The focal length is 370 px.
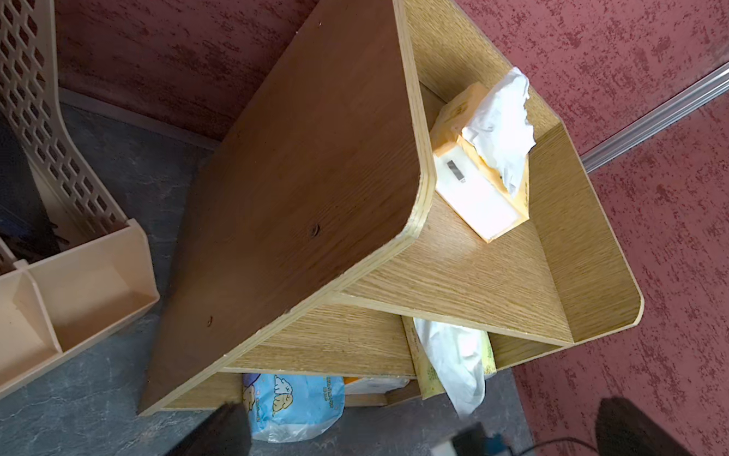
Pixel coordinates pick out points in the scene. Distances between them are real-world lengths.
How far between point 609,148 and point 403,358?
2.333 ft

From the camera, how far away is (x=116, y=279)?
0.441 meters

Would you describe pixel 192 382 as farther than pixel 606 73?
No

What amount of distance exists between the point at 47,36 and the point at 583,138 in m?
0.865

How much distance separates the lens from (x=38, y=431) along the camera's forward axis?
36.8cm

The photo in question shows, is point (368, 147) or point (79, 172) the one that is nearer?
point (368, 147)

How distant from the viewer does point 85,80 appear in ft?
1.706

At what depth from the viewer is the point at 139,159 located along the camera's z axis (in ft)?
1.713

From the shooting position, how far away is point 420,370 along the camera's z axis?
403 millimetres

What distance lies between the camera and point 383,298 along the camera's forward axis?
221mm

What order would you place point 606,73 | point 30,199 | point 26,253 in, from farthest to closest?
point 606,73, point 30,199, point 26,253

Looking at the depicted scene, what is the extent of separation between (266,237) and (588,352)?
79.5 centimetres

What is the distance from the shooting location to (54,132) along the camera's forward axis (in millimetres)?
397

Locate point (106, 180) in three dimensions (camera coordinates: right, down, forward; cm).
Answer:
(-29.7, -5.4, 48.6)

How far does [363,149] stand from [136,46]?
42.6cm

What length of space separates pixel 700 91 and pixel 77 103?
1.058 m

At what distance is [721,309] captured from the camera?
1.947 feet

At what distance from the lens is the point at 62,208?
44.3cm

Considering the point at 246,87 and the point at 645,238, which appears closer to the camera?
the point at 246,87

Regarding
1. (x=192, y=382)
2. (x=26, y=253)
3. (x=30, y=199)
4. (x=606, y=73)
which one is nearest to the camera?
(x=192, y=382)

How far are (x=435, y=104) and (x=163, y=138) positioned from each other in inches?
15.23

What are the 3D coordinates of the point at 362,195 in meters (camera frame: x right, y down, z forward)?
(0.000, -0.016, 0.189)

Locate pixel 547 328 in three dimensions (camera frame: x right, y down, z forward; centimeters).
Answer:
(18.1, 9.3, 34.1)
